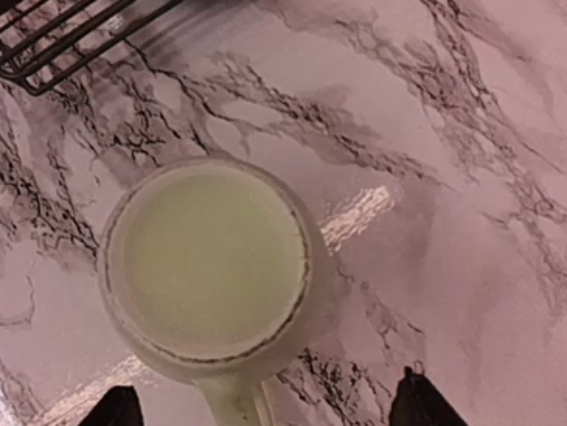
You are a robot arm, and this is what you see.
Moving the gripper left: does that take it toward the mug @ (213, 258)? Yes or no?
Yes
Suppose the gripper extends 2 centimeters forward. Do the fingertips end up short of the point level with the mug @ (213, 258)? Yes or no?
Yes
